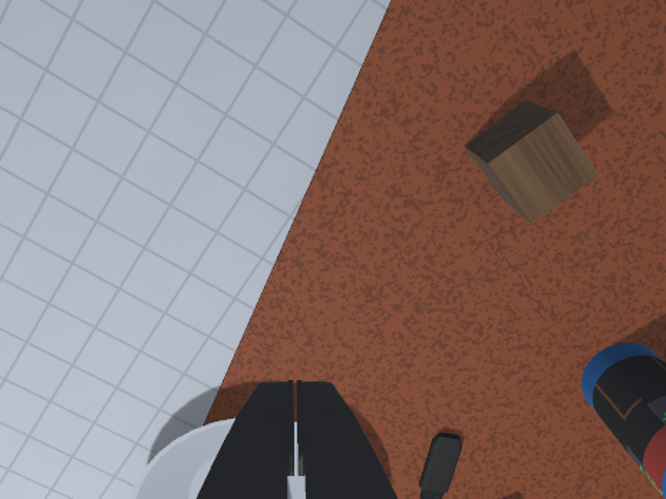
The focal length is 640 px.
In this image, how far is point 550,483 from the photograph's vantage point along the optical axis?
44.0 centimetres

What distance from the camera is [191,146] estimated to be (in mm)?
337

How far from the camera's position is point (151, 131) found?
33.2cm

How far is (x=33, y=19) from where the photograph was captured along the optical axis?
30.5 centimetres

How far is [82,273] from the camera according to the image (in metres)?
0.358

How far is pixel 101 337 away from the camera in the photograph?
14.74 inches

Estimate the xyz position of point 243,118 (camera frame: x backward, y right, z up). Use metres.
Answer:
(-0.334, -0.048, 0.070)

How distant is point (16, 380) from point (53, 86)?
0.595 ft

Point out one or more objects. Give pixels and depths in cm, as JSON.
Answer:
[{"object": "plug", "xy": [439, 466], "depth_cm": 41.8}, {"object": "block", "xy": [531, 159], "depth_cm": 31.3}]

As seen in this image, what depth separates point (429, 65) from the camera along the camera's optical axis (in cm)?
33.0

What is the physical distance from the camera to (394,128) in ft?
1.118

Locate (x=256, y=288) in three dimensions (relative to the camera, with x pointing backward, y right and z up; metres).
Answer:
(-0.372, -0.045, -0.023)
